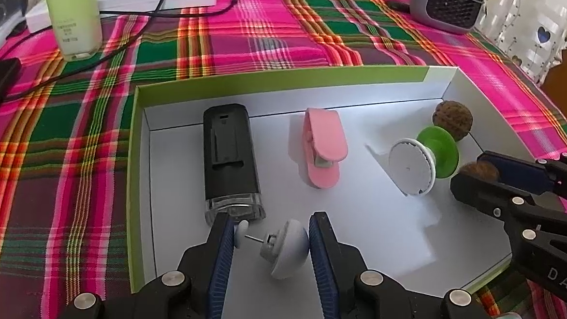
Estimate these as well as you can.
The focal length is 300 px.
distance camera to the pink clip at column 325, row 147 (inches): 5.8
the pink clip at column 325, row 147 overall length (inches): 1.8
